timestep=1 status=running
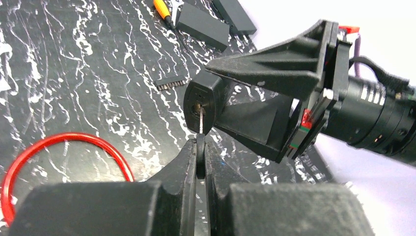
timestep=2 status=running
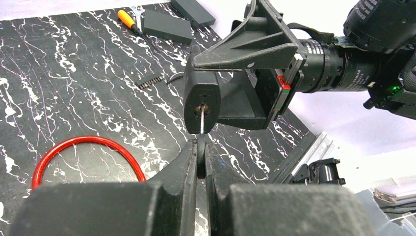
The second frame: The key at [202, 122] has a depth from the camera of 16.2 centimeters.
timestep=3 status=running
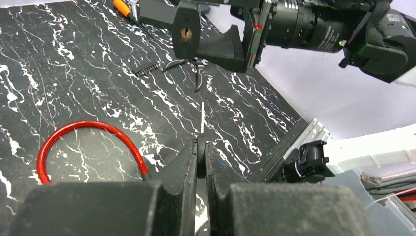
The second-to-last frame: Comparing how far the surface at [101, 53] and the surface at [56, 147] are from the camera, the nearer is the surface at [56, 147].
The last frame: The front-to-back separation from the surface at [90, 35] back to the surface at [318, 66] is 10.6 centimeters.
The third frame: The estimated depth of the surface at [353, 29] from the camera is 25.1 centimeters.
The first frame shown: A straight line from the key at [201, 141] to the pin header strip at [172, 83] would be 39.1 centimeters long.
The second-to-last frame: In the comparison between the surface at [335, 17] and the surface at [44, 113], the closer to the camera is the surface at [44, 113].
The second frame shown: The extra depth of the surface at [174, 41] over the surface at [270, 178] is 14.1 centimeters.
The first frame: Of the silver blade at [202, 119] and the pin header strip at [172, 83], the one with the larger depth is the pin header strip.
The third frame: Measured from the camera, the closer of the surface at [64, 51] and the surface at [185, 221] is the surface at [185, 221].
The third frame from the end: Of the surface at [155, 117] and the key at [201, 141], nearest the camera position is the key at [201, 141].
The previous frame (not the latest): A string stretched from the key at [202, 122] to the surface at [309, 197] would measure 13.1 centimeters.
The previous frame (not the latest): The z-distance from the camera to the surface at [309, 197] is 3.3 centimeters.
